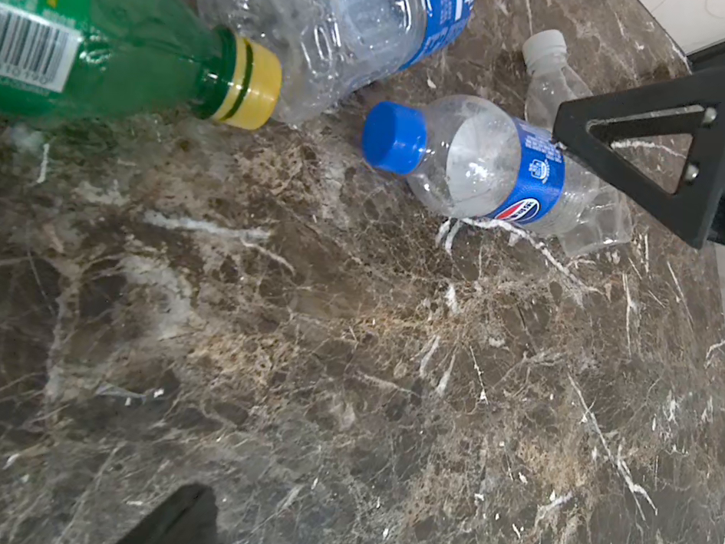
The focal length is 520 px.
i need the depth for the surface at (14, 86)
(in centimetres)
14.9 centimetres
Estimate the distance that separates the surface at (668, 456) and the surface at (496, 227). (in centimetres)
29.8 centimetres
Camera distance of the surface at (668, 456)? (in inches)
17.6 inches
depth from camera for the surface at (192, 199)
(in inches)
8.5 inches
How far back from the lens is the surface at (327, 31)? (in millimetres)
187 millimetres
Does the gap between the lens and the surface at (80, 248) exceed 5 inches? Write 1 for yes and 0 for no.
1
